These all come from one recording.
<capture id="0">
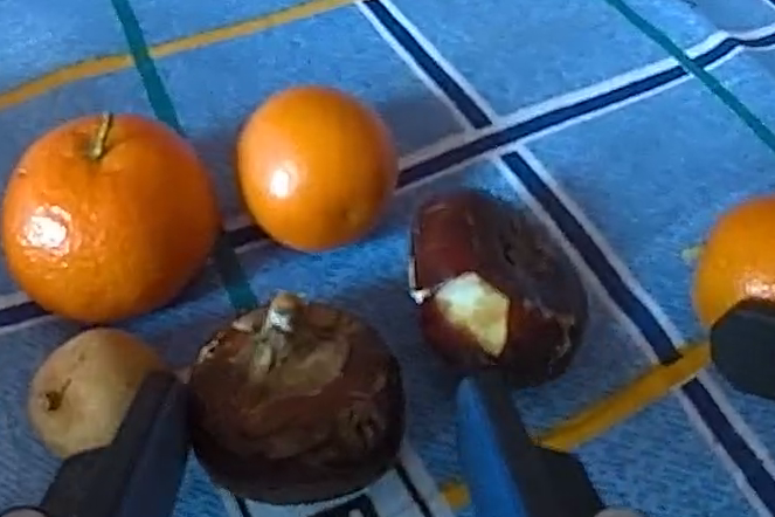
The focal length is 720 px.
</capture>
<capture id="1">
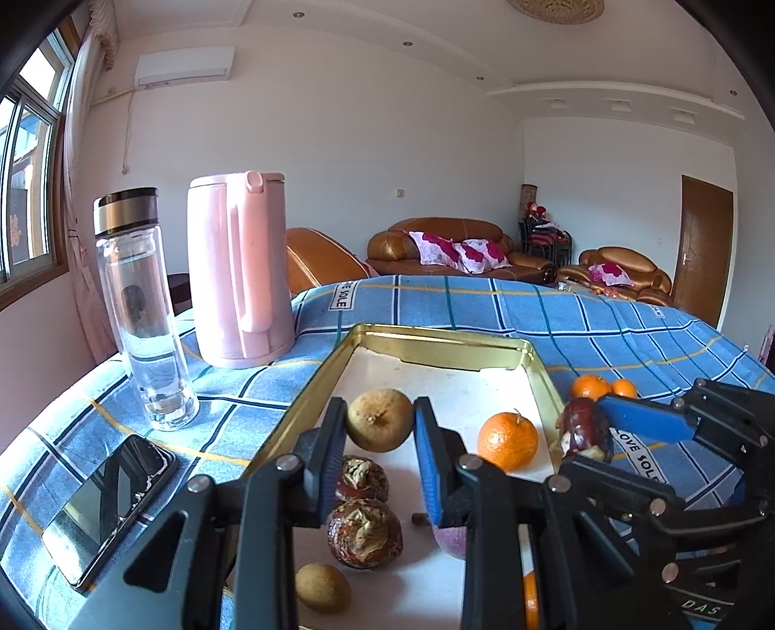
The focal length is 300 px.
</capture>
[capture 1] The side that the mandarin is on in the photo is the right.
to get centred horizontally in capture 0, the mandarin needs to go right.
